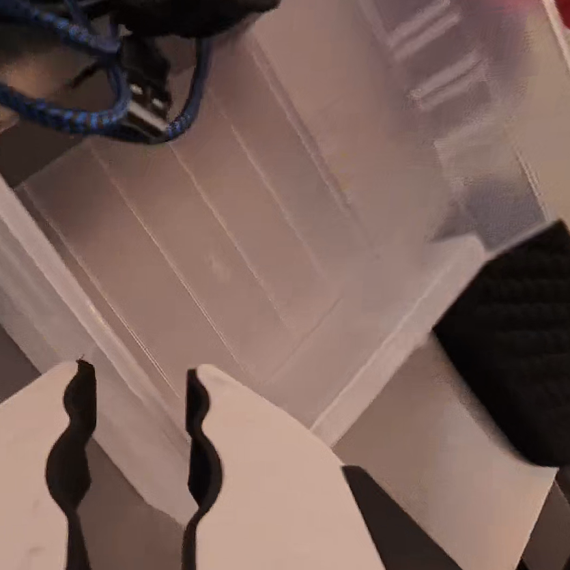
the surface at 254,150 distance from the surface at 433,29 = 8.1 centimetres
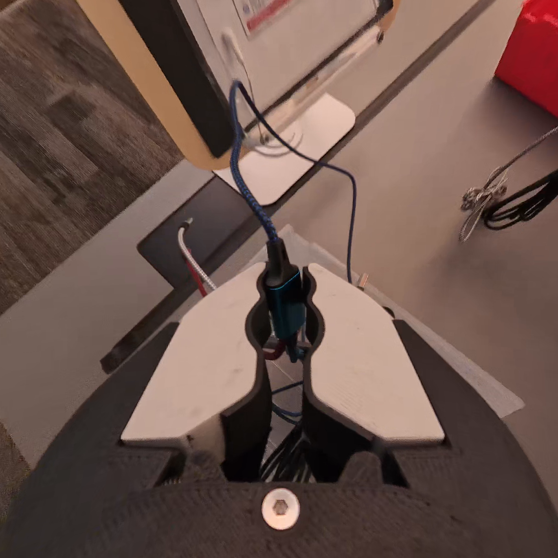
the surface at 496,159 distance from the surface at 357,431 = 54.1 centimetres
